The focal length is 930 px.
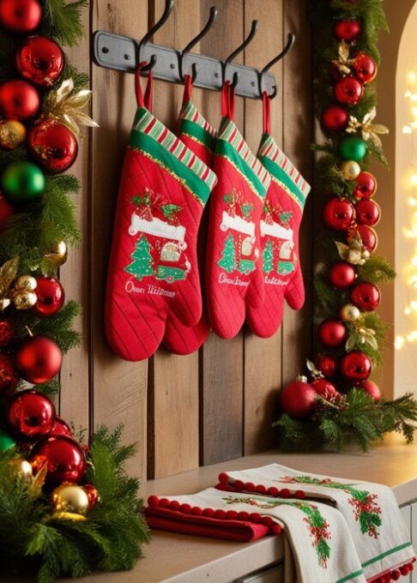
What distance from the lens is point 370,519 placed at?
168cm

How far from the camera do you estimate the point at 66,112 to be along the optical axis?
151cm

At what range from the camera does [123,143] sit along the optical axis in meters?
1.84

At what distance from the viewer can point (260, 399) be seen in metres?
2.23

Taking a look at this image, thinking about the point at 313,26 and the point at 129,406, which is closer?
the point at 129,406

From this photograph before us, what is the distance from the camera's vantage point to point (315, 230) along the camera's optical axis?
242cm

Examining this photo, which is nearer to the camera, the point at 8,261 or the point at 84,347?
the point at 8,261

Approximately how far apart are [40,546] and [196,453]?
87cm

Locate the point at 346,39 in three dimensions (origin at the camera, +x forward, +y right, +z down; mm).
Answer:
(2371, 350, -643)

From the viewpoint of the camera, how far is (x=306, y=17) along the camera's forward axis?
7.83 ft

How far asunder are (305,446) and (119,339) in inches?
25.1

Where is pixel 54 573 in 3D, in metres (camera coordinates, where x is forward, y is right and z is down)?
(1.22, -0.20, 0.37)

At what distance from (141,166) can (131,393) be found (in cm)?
45

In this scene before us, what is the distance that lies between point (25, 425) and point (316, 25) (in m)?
1.43

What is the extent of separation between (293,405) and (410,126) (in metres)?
0.88

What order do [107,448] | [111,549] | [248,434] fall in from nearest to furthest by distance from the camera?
[111,549], [107,448], [248,434]

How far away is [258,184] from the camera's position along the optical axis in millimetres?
2096

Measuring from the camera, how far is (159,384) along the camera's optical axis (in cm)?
192

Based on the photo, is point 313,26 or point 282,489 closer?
point 282,489

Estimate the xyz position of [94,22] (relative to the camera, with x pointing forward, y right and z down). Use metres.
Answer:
(1.77, -0.22, -0.51)

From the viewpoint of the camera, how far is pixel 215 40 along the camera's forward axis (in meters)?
2.09

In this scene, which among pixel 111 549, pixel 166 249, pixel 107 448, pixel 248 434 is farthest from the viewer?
pixel 248 434

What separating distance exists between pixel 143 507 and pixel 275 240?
84cm
